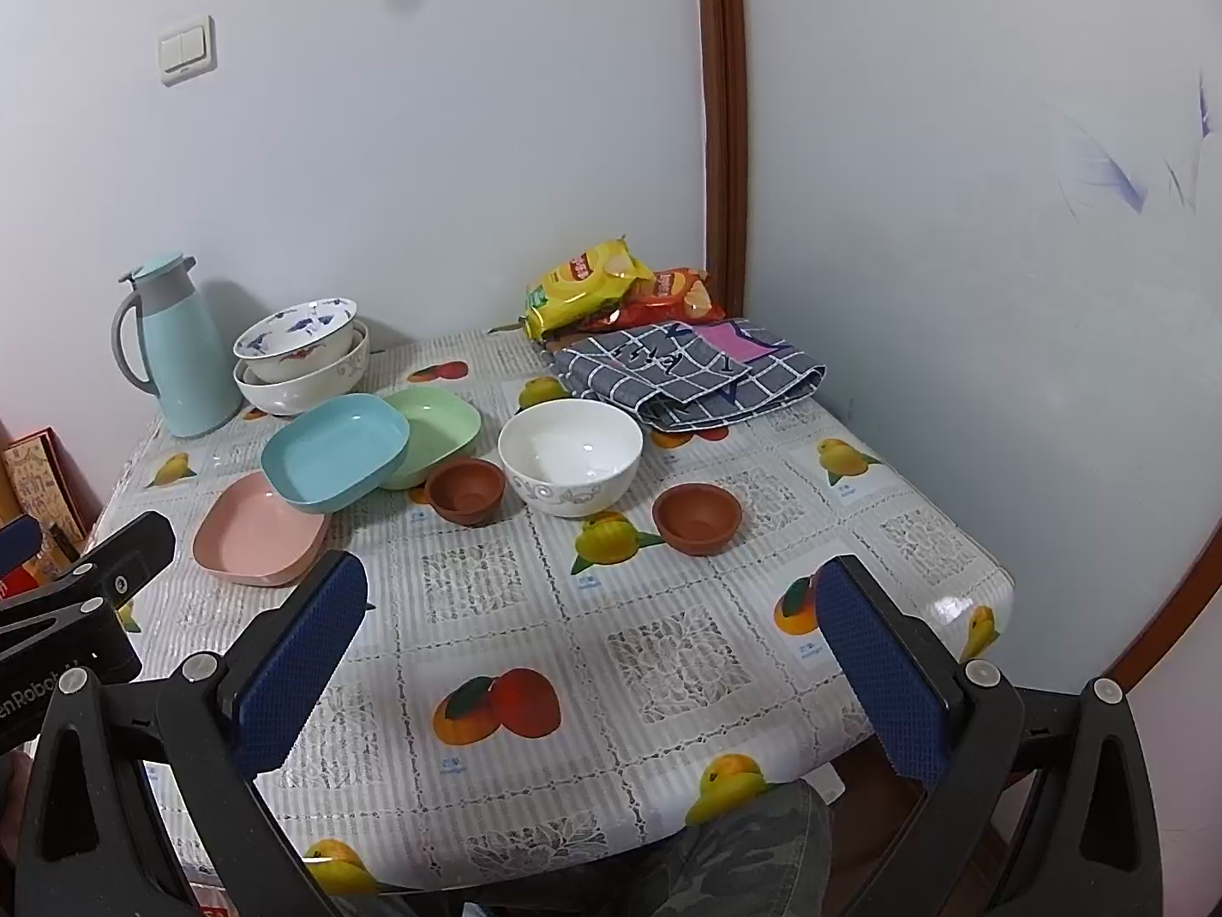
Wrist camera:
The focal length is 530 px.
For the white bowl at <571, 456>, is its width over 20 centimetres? No
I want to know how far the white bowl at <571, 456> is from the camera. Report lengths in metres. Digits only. 0.487
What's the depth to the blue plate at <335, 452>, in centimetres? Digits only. 47.0
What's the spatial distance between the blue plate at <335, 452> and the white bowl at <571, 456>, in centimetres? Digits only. 23.0
